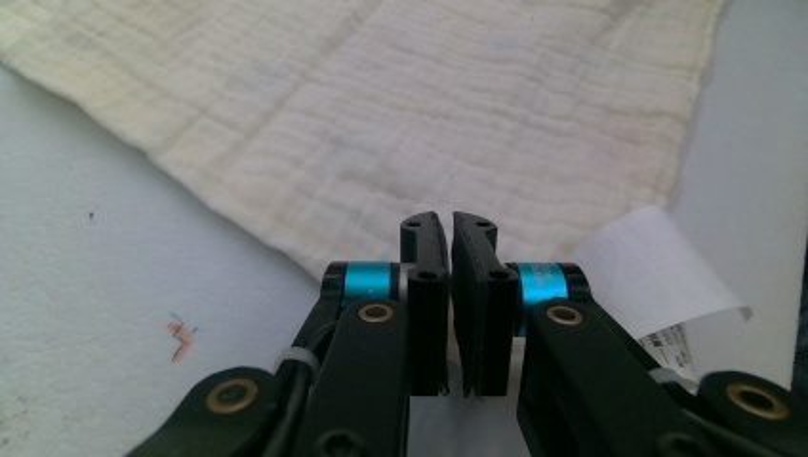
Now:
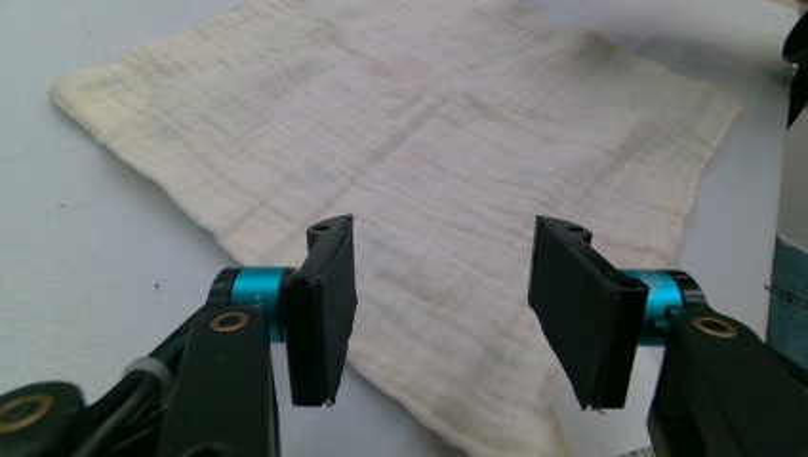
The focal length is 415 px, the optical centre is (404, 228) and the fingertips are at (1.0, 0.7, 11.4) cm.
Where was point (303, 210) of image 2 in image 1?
[250, 114]
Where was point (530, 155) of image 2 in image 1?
[509, 23]
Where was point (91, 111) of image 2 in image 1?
out of view
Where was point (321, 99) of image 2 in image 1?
out of view
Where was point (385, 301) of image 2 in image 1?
[353, 204]
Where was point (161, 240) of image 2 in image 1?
[88, 165]
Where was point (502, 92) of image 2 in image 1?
out of view
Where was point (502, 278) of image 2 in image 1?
[488, 166]
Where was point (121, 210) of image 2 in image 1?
[37, 135]
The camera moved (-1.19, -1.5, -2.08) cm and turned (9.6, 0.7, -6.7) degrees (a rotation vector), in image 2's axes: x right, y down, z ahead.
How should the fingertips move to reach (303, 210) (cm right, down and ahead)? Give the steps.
Same point in image 1: (250, 114)
Lens distortion: small
Corrected for the turn = (250, 114) rotated by (-9.6, -0.7, 6.7) degrees = (260, 169)
Disparity in x = 260 - 303 = -43 px
Pixels from centre = 260 - 404 = -144 px
Depth = (focal length * move right - pixels from centre * move ahead) / disparity = (415 * (-1.19) - (-144) * (-2.08)) / (-43) = (-493.85 - 299.52) / (-43) = -793.37 / (-43) = 18.5 cm
Right of the camera = (x - centre x) * depth / focal length = (303 - 404) * 18.5 / 415 = -4.5 cm
Down from the camera = (y - centre y) * depth / focal length = (210 - 228) * 18.5 / 415 = -0.8 cm
Offset = (right, down, depth) - fingertips = (-4.5, -0.8, 18.5) - (1.0, 0.7, 11.4) = (-5.5, -1.5, 7.1) cm
Between the fingers? no
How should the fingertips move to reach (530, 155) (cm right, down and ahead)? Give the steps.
Same point in image 1: (509, 23)
Lens distortion: small
Corrected for the turn = (509, 23) rotated by (-9.6, -0.7, 6.7) degrees = (515, 116)
Disparity in y = 116 - 155 = -39 px
Pixels from centre = 116 - 228 = -112 px
Depth = (focal length * move down - pixels from centre * move ahead) / disparity = (415 * (-1.5) - (-112) * (-2.08)) / (-39) = (-622.5 - 232.96) / (-39) = -855.46 / (-39) = 21.9 cm
Right of the camera = (x - centre x) * depth / focal length = (530 - 404) * 21.9 / 415 = 6.6 cm
Down from the camera = (y - centre y) * depth / focal length = (155 - 228) * 21.9 / 415 = -3.9 cm
Offset = (right, down, depth) - fingertips = (6.6, -3.9, 21.9) - (1.0, 0.7, 11.4) = (5.6, -4.6, 10.5) cm
Between the fingers? no
